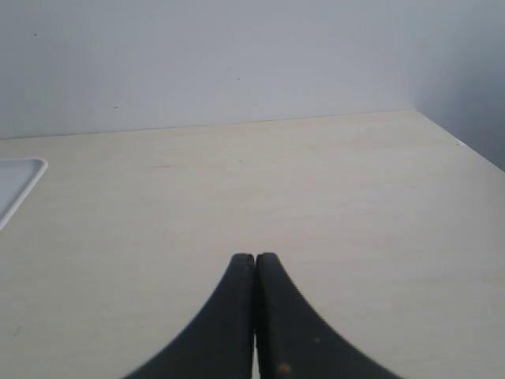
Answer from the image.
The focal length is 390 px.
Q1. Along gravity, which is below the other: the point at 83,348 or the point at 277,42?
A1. The point at 83,348 is lower.

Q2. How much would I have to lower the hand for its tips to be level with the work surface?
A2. I'd estimate 18.4 centimetres.

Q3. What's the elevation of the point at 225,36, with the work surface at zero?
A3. It's 14.7 centimetres up.

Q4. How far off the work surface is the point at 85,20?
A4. Its height is 17.7 centimetres.

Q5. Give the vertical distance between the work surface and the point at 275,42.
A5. Its height is 13.4 centimetres.

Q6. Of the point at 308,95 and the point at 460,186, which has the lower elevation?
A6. The point at 460,186 is lower.

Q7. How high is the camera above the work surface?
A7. The camera is at 27.5 centimetres.

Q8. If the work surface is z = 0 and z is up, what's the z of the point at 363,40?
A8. It's 13.0 centimetres up.

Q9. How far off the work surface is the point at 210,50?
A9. Its height is 12.7 centimetres.

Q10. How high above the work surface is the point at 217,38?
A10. Its height is 14.4 centimetres.

